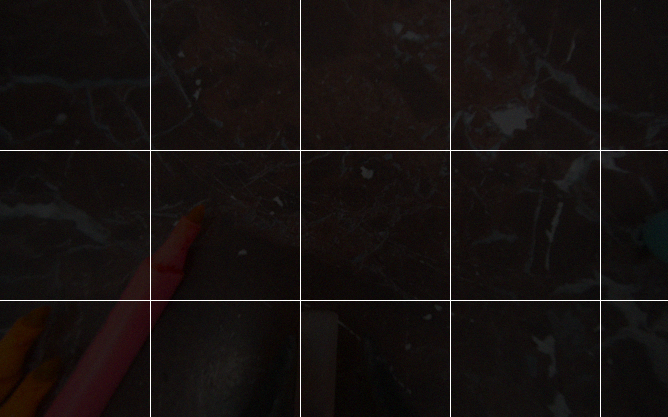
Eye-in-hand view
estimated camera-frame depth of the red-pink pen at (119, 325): 8.4 centimeters
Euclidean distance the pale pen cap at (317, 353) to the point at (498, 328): 8.1 centimeters
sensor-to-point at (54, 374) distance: 8.6 centimeters
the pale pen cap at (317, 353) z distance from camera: 9.3 centimeters
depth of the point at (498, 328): 10.4 centimeters
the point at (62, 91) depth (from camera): 10.6 centimeters
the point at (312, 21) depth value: 11.7 centimeters
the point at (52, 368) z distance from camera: 8.5 centimeters
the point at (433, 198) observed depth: 11.0 centimeters
